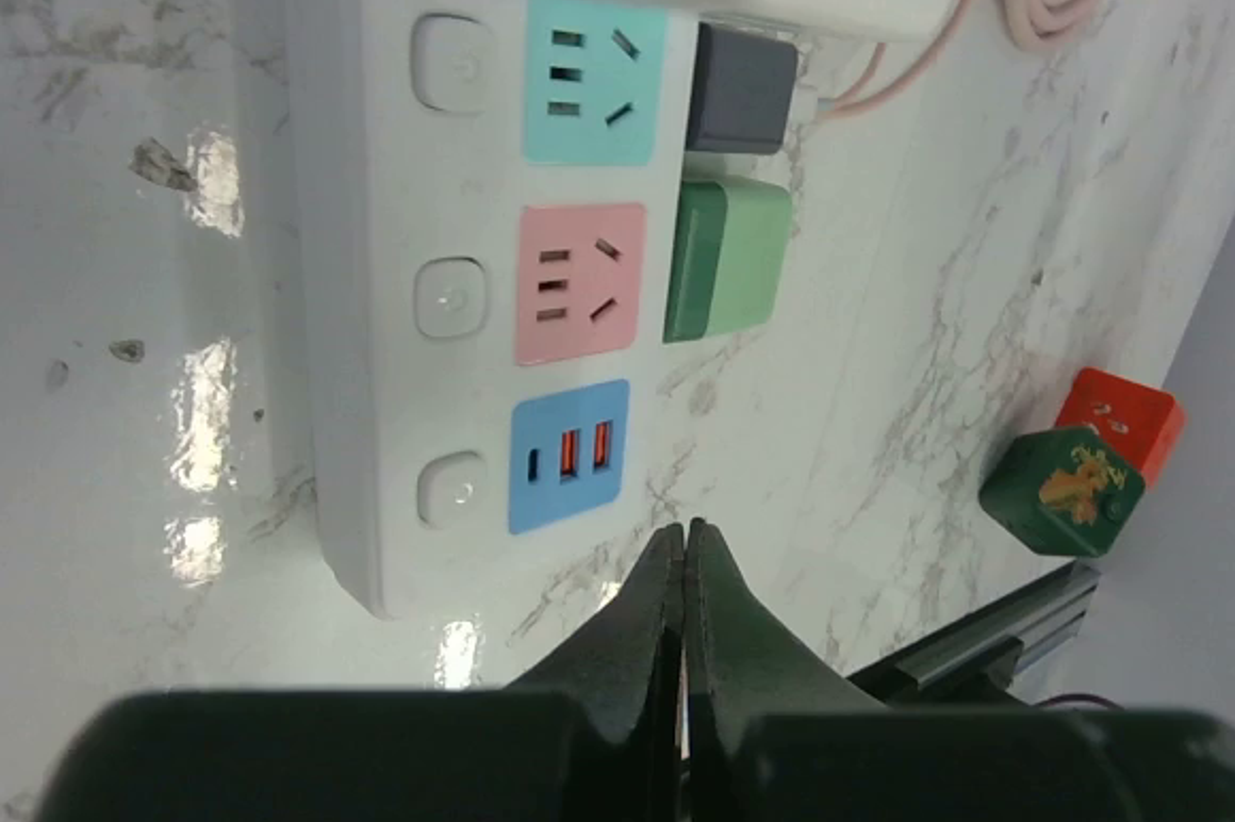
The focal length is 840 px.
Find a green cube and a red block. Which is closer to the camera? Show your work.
Green cube: at (731, 220), depth: about 21.0 cm
Red block: at (1138, 418), depth: about 51.5 cm
Compare the depths: 21.0 < 51.5
Closer: green cube
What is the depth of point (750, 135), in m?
0.202
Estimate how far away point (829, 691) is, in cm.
8.0
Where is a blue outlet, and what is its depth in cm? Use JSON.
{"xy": [593, 52], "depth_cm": 16.1}
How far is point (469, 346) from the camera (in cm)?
16.7
